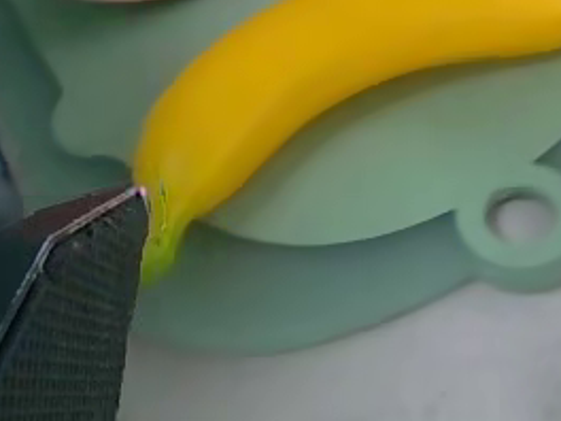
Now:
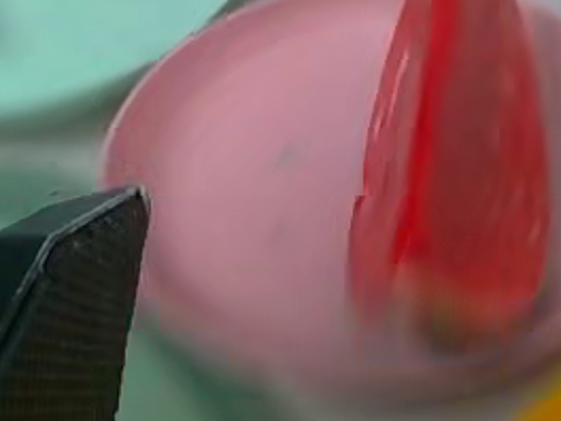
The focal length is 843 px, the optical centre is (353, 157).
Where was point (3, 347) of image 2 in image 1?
on the gripper
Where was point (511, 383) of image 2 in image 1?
out of view
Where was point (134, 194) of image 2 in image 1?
on the gripper
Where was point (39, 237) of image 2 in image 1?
on the gripper
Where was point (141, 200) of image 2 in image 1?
on the gripper
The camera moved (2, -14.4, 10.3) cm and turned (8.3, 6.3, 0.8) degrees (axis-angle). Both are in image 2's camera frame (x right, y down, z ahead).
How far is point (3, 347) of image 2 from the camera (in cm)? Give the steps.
In image 1: it moves with the camera, so can't triangulate
Depth by eye ≈ 6.4 cm
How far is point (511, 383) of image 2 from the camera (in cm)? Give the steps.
In image 1: out of view, so can't triangulate
Depth by eye ≈ 23.9 cm
